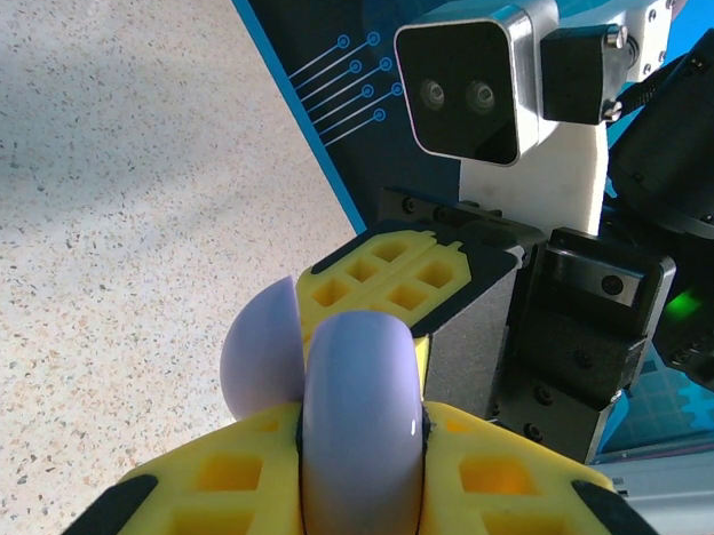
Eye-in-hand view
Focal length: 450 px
From where the camera stands, is the spot at pixel 333,16 or the spot at pixel 489,184 closer? Answer in a sentence.
Answer:
Of the spot at pixel 489,184 and the spot at pixel 333,16, the one nearer the lens is the spot at pixel 489,184.
Estimate how far from the lens the spot at pixel 418,40 is. A rough figure will do. Answer in a sentence.
Answer:
In this image, the depth of the spot at pixel 418,40 is roughly 0.13 m.
Which one is more in the foreground, the spot at pixel 404,119 or the spot at pixel 484,456? Answer in a sentence.
Answer:
Weighing the spot at pixel 404,119 against the spot at pixel 484,456 for camera distance, the nearer is the spot at pixel 484,456.
